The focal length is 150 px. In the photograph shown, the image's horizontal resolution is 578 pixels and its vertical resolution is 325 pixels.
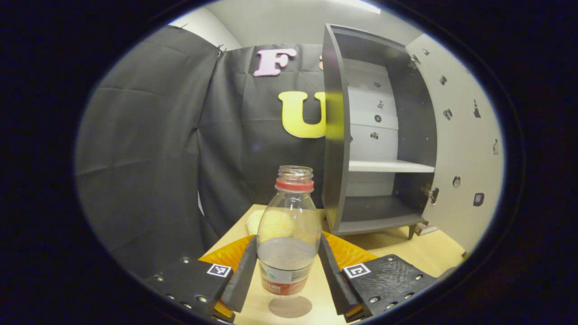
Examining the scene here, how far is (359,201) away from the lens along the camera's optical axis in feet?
1.89

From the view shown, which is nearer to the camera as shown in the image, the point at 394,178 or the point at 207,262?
the point at 207,262

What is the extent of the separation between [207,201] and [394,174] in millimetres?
1122

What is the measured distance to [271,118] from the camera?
768mm

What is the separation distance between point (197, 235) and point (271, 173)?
2.184 ft

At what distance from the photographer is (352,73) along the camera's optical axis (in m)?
0.55

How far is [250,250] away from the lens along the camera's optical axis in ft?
0.33

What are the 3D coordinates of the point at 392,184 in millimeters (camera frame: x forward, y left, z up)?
(597, -535, -118)

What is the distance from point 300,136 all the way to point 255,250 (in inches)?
27.63

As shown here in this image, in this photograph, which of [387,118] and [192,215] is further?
[192,215]

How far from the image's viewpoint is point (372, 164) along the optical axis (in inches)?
15.63

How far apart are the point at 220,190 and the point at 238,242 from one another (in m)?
0.79

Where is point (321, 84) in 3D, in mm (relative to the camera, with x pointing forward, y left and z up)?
(746, -203, 561)

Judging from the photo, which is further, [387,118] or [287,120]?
[287,120]

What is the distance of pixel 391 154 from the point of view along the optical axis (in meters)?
0.58

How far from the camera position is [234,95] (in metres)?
0.77

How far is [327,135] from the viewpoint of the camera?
588 millimetres

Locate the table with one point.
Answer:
(433, 253)
